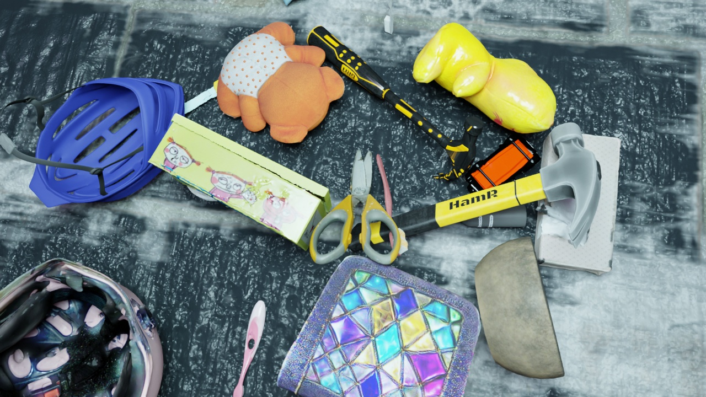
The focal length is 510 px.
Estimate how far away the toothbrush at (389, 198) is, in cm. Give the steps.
Edges: (376, 156), (405, 252)
Real size parallel to the image plane ≈ 13.3 cm
Size in pixels = √((405 - 376)² + (252 - 156)²) = 100 px
Depth = focal length × real size / size in pixels = 510 × 13.3 / 100 = 67.8 cm
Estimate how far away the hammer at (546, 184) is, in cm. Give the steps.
Edges: (396, 226), (578, 125)
Real size parallel to the image plane ≈ 25.7 cm
Size in pixels = √((578 - 396)² + (226 - 125)²) = 208 px
Depth = focal length × real size / size in pixels = 510 × 25.7 / 208 = 63.0 cm
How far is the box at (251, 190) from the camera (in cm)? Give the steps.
Edges: (163, 137), (319, 221)
Real size parallel to the image plane ≈ 23.6 cm
Size in pixels = √((319 - 163)² + (221 - 137)²) = 177 px
Depth = focal length × real size / size in pixels = 510 × 23.6 / 177 = 68.0 cm
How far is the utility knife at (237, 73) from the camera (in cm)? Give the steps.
Edges: (263, 33), (186, 114)
Real size parallel to the image plane ≈ 17.2 cm
Size in pixels = √((263 - 186)² + (114 - 33)²) = 112 px
Depth = focal length × real size / size in pixels = 510 × 17.2 / 112 = 78.3 cm
